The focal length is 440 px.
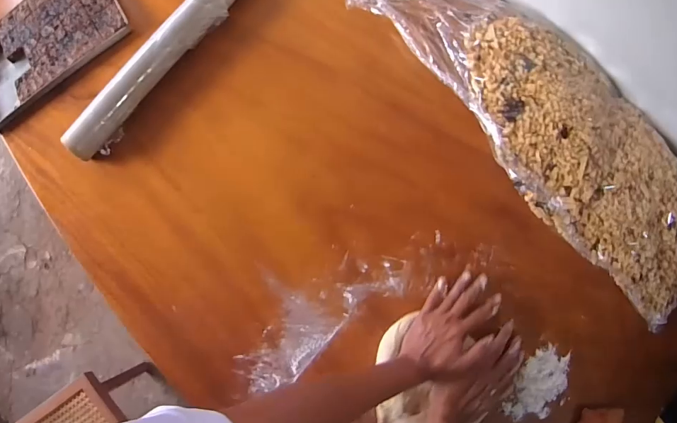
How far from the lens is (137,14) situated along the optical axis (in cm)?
77.2

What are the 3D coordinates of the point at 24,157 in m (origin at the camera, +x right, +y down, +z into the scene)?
(-0.640, -0.091, 0.727)

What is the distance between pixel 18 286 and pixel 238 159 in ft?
4.803

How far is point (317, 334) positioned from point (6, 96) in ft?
2.698

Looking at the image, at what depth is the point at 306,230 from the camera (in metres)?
0.695

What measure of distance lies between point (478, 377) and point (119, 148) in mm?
715

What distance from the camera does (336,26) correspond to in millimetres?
739

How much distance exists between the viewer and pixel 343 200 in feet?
2.298

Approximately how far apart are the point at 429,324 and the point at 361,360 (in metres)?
0.118

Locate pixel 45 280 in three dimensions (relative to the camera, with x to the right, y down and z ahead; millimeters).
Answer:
(-1153, 338, 1477)

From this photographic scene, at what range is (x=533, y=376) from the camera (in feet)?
2.103

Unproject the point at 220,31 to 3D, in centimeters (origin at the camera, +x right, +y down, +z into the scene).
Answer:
(-21.5, -33.9, 75.0)

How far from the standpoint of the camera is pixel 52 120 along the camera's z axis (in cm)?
72.9

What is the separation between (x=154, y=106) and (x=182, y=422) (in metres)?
0.629

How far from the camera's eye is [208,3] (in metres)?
0.696

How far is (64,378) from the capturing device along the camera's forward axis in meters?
1.373

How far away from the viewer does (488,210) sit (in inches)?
27.33
